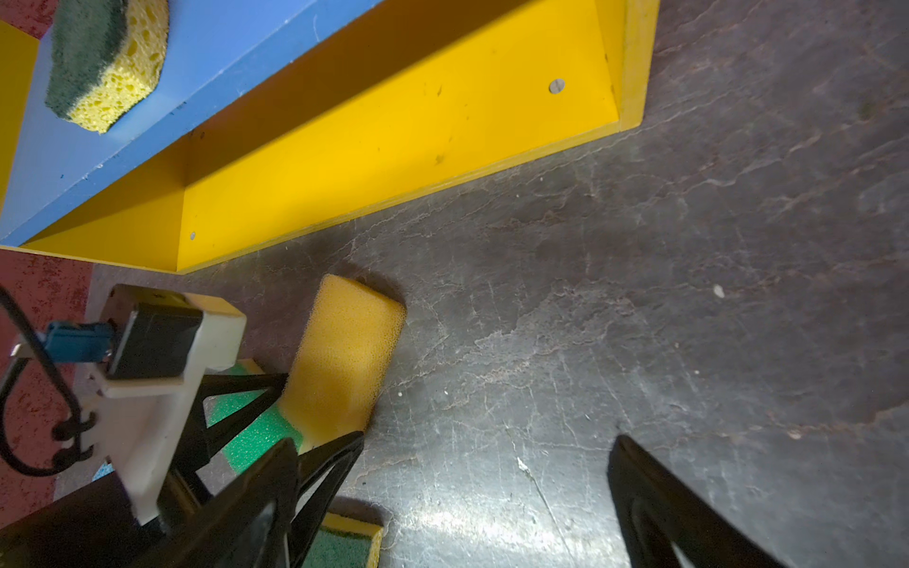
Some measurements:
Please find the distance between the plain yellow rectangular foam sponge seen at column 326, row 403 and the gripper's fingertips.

0.169 m.

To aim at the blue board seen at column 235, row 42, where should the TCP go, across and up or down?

Left: 0.090 m, up: 0.110 m.

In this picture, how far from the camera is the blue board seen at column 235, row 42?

0.132 m.

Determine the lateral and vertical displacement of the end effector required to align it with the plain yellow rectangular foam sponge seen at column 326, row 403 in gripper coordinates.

Left: 0.091 m, down: 0.093 m.

